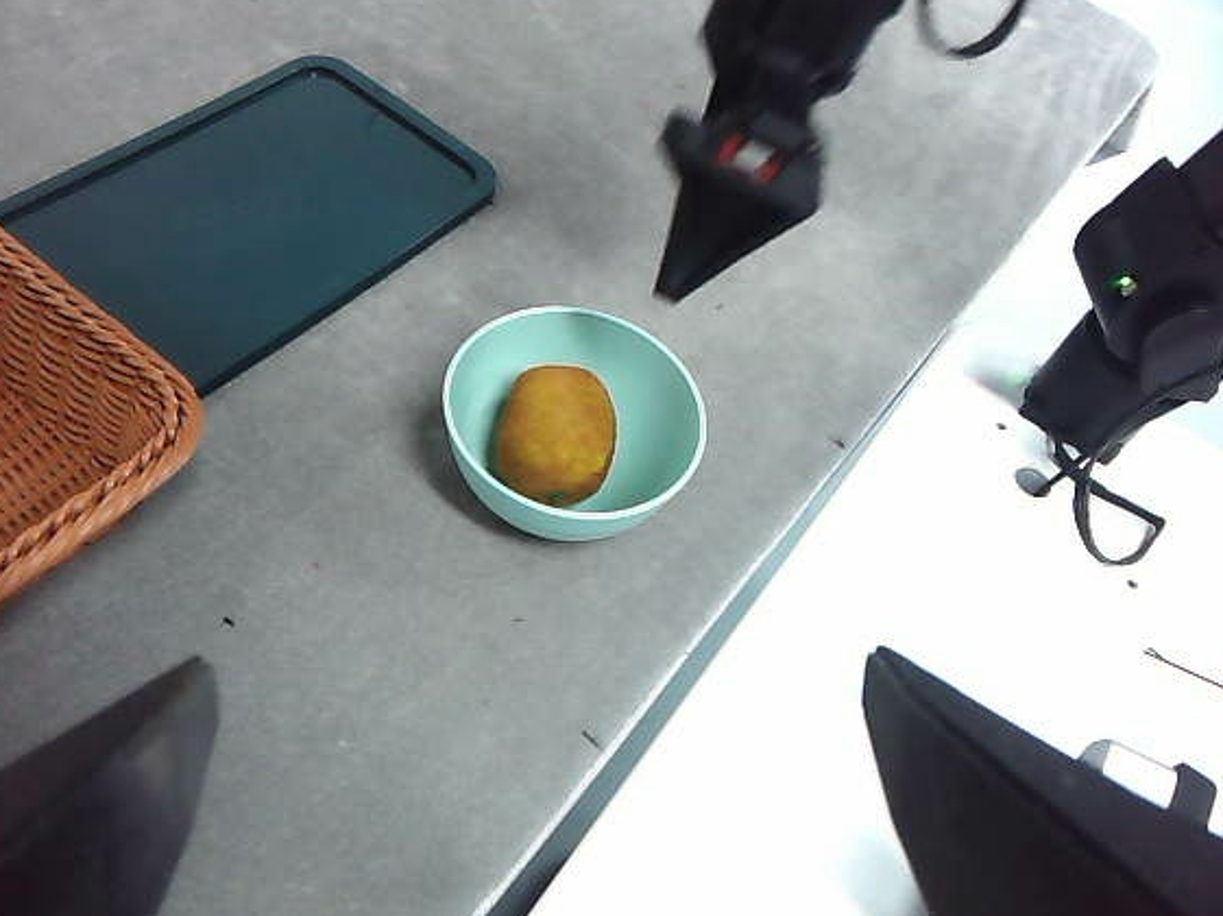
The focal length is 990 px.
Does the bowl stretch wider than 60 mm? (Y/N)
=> Y
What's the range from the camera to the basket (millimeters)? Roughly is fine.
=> 435 mm
